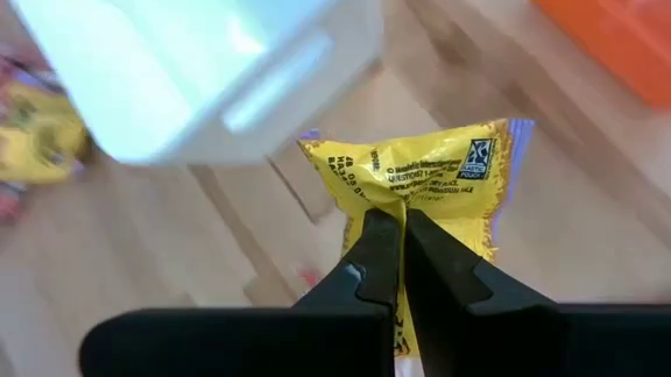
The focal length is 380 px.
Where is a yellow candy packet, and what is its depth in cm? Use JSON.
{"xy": [42, 129], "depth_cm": 23.3}
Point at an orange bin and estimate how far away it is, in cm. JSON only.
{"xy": [650, 12], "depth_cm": 18.0}
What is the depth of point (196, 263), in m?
0.226
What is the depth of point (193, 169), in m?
0.234
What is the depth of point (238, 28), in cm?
23.4
